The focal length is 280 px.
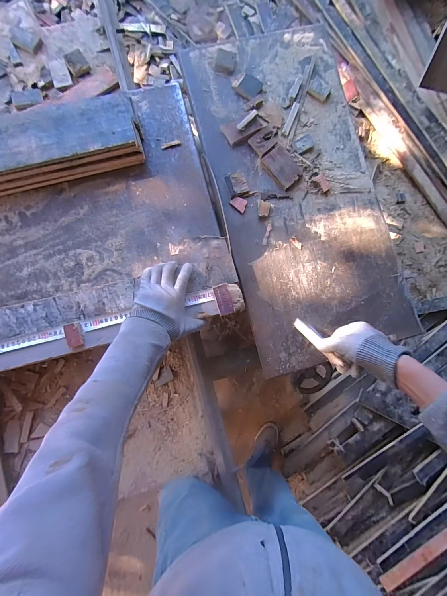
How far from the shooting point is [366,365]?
1.437 feet

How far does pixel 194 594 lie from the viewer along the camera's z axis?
0.374 m

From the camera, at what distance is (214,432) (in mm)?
646

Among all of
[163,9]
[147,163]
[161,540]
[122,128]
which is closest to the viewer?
[161,540]

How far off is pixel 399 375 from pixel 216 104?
2.275 ft

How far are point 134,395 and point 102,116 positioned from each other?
57.5 centimetres

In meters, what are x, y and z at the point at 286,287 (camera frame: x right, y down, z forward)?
(0.147, -0.026, 0.648)

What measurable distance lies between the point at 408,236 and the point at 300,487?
4.617 feet

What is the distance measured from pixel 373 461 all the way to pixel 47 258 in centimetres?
151.3

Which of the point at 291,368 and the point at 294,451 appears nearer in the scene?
the point at 291,368

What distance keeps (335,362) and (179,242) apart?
411 mm

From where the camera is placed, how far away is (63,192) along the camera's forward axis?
2.074ft

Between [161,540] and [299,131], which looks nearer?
[161,540]

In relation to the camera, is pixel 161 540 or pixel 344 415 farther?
pixel 344 415

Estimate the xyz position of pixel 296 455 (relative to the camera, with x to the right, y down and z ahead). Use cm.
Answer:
(34.4, 74.7, 131.5)

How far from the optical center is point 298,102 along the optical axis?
0.682m

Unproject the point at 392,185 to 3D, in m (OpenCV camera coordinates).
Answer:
(0.919, -0.613, 1.515)

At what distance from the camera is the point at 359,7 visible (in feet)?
4.488

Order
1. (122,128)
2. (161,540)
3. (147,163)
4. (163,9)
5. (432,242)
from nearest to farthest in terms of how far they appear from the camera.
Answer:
(161,540), (122,128), (147,163), (163,9), (432,242)

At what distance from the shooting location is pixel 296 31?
2.272ft

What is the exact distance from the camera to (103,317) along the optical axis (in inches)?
22.21

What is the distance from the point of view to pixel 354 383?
127.8 cm

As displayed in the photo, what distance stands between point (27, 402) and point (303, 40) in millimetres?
1102
